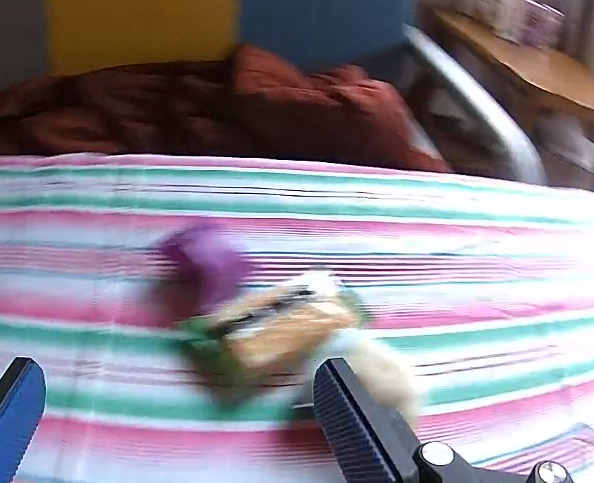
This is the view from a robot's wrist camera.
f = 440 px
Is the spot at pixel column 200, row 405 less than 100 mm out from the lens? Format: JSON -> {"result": false}
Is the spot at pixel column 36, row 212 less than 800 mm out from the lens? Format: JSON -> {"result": true}
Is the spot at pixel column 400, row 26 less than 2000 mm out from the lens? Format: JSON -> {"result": true}
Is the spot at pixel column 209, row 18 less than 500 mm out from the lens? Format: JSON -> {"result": false}
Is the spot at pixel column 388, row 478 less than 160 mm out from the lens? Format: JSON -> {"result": true}
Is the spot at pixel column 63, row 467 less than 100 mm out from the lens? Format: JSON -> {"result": false}
